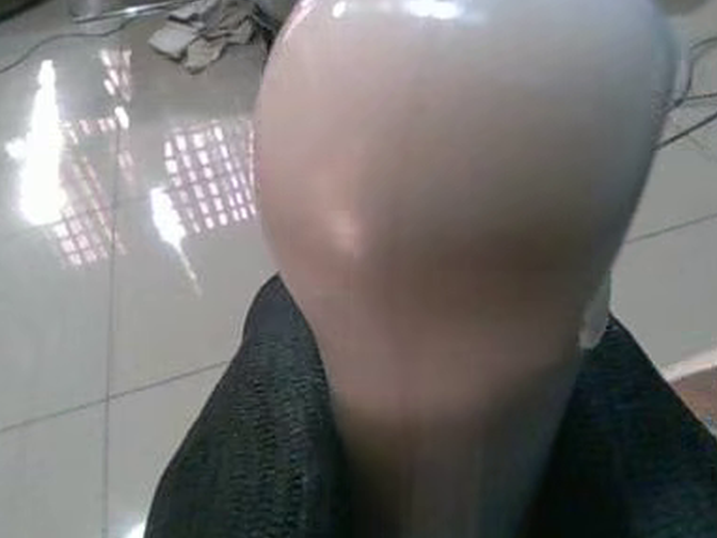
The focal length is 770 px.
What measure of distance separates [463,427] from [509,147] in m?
0.021

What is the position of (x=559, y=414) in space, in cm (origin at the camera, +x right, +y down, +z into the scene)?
(1.6, 1.2, 6.3)

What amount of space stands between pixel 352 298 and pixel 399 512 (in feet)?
0.074

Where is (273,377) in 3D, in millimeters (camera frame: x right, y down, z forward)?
(-7, 9, 67)

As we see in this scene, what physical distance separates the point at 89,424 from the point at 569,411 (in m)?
1.029

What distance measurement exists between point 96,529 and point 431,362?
3.076 feet

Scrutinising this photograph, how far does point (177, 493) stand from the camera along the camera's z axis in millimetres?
64

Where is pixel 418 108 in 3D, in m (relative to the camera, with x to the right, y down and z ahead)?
(0.004, -0.011, 0.053)

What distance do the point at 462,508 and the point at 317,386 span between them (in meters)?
0.016

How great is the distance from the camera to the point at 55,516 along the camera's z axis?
2.998ft

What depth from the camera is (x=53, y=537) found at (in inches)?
35.15

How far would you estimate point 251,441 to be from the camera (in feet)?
0.208

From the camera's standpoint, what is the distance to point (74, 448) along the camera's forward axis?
3.226ft

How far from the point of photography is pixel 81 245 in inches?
51.58

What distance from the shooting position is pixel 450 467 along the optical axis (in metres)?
0.062

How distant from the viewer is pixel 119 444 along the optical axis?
0.974m

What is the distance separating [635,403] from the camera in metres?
0.066
